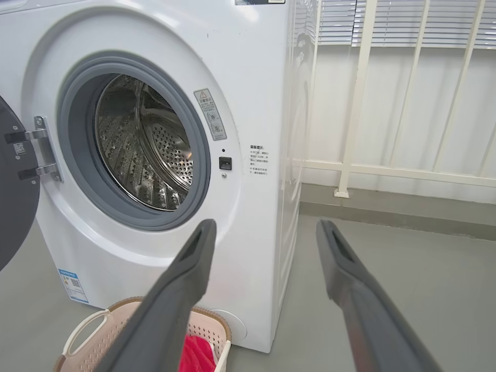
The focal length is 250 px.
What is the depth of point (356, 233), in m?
1.14
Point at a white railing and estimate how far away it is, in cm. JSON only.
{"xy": [346, 167], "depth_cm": 129.0}
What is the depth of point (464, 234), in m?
1.13
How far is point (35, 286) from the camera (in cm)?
82.2
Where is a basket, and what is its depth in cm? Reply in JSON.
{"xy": [208, 327], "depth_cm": 55.3}
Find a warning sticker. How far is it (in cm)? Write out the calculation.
Pixel: (208, 107)
Edge pixels: (201, 90), (221, 139)
Size in pixels = √((221 - 201)² + (139 - 90)²) = 53 px
True size ≈ 8.1 cm
Depth = focal length × true size / size in pixels = 250 × 8.1 / 53 = 38.2 cm
